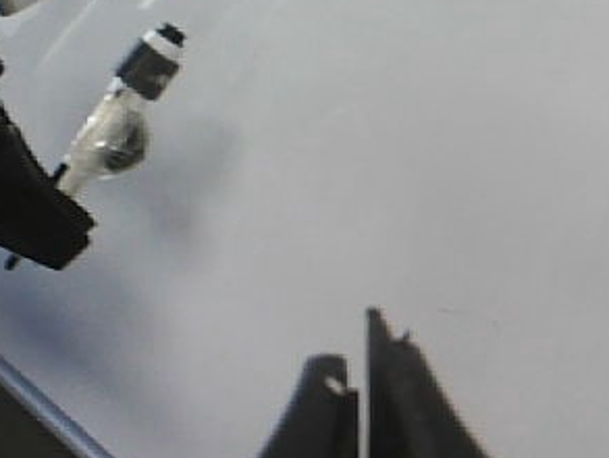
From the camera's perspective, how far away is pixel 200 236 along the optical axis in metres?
0.581

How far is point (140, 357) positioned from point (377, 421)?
0.541 meters

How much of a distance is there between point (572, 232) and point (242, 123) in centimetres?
20.6

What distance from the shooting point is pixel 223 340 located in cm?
57.2

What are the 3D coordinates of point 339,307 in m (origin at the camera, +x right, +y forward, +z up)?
(0.018, 0.511, -0.038)

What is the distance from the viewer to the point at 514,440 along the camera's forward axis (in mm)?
445

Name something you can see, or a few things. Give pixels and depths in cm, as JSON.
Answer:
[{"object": "marker", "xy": [129, 98], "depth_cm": 55.8}]

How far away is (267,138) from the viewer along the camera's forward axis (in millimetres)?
541

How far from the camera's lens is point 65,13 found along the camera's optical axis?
661 millimetres

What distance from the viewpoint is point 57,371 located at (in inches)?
27.80

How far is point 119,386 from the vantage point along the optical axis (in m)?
0.645

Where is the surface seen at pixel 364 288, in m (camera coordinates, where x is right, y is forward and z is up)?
(0.029, 0.500, -0.029)

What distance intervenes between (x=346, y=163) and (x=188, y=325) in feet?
0.496

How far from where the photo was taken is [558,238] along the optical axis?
0.425 metres

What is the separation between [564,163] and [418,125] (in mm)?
78

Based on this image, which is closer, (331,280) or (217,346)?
(331,280)

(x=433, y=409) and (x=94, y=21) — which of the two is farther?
(x=94, y=21)
